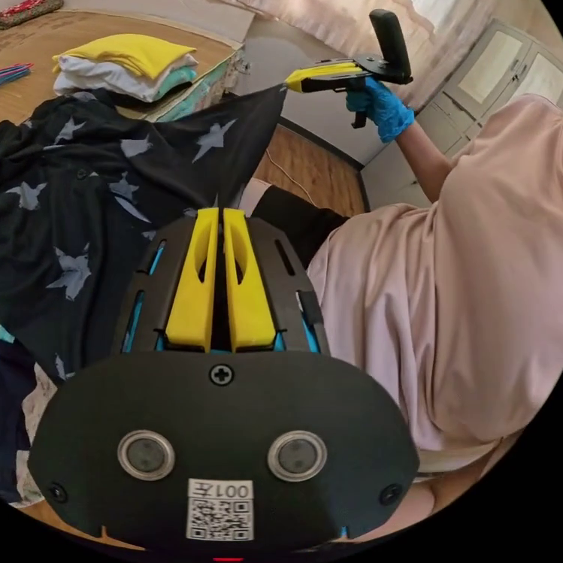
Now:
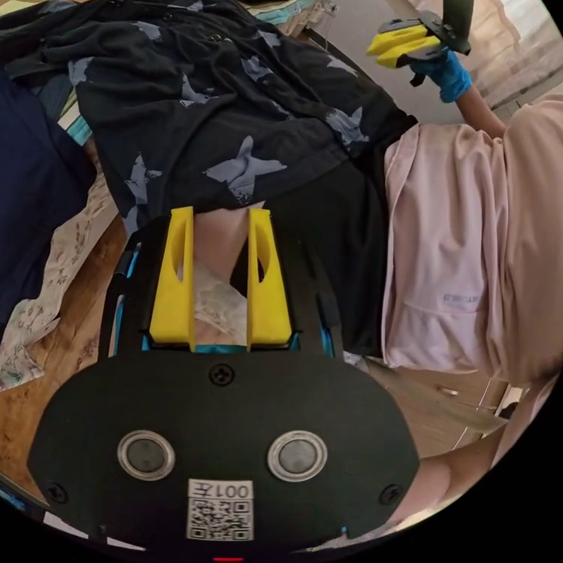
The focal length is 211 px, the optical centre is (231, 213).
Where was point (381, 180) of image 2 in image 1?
hidden
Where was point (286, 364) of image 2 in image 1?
on the gripper
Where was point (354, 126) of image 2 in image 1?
hidden
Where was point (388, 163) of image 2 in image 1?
hidden
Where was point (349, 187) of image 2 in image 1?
hidden
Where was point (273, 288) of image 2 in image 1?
moved
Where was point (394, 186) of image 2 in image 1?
hidden
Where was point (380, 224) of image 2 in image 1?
hidden
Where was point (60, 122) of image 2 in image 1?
out of view
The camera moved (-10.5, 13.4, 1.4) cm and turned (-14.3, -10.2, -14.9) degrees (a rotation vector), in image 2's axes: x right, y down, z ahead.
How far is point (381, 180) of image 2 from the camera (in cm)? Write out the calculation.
In image 1: hidden, so can't triangulate
Depth ≈ 20.6 cm
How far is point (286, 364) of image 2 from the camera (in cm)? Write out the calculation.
In image 1: it moves with the camera, so can't triangulate
Depth ≈ 4.8 cm
